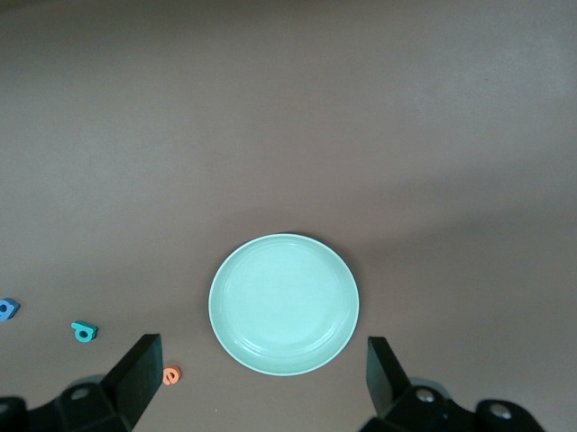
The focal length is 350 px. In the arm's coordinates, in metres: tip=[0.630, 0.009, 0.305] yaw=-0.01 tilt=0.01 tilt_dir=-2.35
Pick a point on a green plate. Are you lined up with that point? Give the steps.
Green plate: at (284, 303)
Spot straight below the gripper: (282, 236)
Error right in the picture ≈ 0.002 m
Error up in the picture ≈ -0.098 m
Picture right, in the arm's axes = (cos(yaw), sin(yaw)) = (cos(-0.01), sin(-0.01)) = (1.000, -0.010)
Picture up, in the arm's axes = (-sin(yaw), cos(yaw)) = (0.010, 1.000)
Move = error right × picture right + error up × picture up = 0.002 × (1.000, -0.010) + (-0.098) × (0.010, 1.000) = (0.001, -0.098) m
Goal = tip + move = (0.630, 0.009) + (0.001, -0.098) = (0.631, -0.089) m
Length of the move = √(0.001² + (-0.098)²) = 0.098 m
Lined up (within 0.02 m)? 0.098 ≥ 0.02, so no
